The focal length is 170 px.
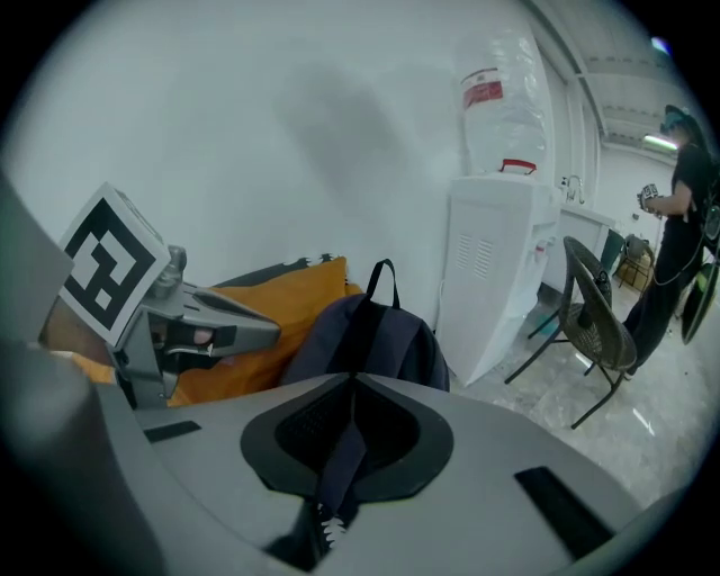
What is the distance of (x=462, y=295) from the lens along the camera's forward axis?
0.561 m

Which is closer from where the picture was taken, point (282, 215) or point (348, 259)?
point (282, 215)

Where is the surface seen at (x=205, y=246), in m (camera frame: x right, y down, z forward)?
(-0.430, -0.112, 0.385)

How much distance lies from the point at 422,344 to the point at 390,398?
4.77 inches

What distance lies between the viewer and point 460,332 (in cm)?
61.5

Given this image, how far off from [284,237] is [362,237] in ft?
0.763

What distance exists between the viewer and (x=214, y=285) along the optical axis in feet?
1.448

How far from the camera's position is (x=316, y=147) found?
362 millimetres

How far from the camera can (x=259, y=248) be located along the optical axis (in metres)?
0.439

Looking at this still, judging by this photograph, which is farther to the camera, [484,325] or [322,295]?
[484,325]

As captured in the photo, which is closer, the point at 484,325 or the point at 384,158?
the point at 384,158

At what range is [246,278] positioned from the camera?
449mm

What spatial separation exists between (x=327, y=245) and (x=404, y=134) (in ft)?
1.354

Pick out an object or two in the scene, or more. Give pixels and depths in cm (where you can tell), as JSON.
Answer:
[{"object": "chair", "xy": [596, 327]}, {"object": "white water dispenser", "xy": [500, 260]}, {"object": "backpack", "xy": [366, 336], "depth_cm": 20.3}]

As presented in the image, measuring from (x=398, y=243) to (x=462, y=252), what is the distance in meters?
0.223

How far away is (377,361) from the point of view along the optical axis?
0.179 meters

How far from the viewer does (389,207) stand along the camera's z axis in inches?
19.12

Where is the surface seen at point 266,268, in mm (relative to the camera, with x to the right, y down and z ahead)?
(-265, -52, 467)
